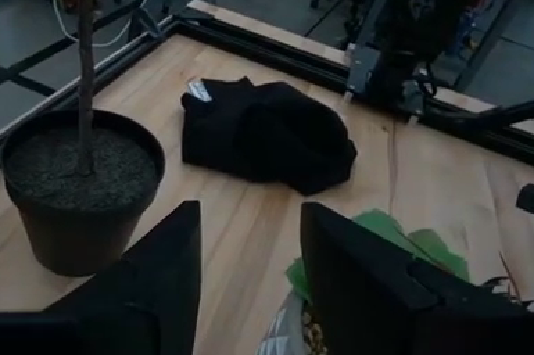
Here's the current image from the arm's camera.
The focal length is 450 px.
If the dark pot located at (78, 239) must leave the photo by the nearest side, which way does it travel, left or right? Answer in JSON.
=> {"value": "left"}
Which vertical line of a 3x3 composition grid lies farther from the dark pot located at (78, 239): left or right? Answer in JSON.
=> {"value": "right"}
